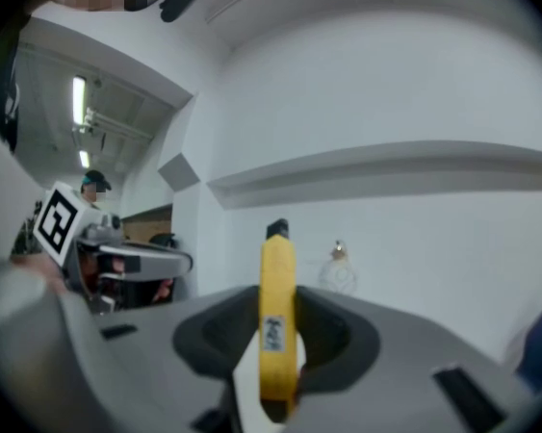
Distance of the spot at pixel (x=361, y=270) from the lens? about 19.5in
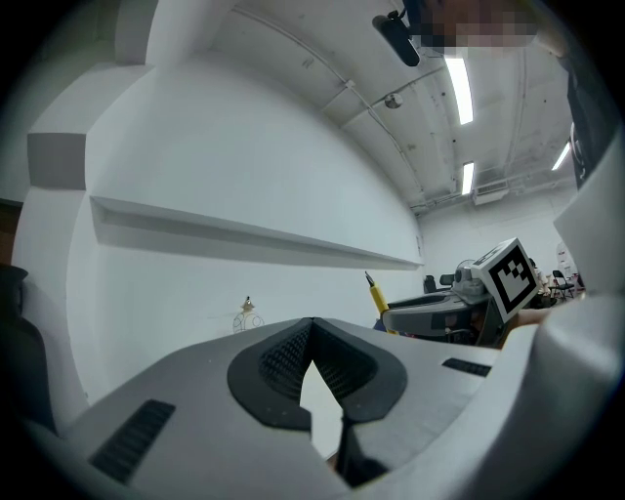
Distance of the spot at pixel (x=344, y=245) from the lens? about 40.5in
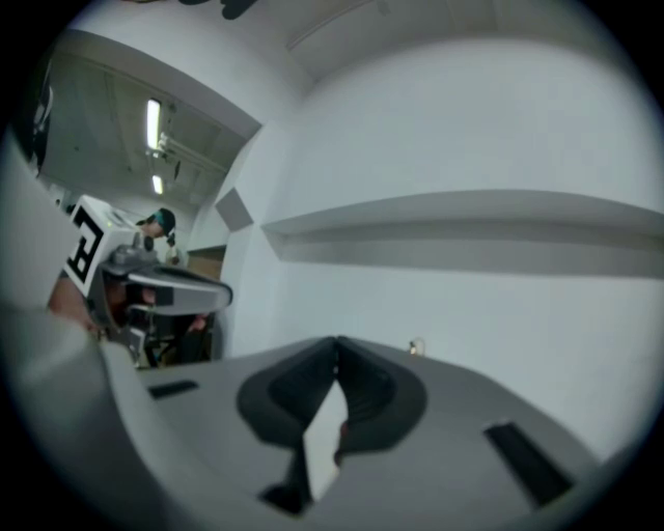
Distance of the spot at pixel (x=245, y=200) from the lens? about 24.9in
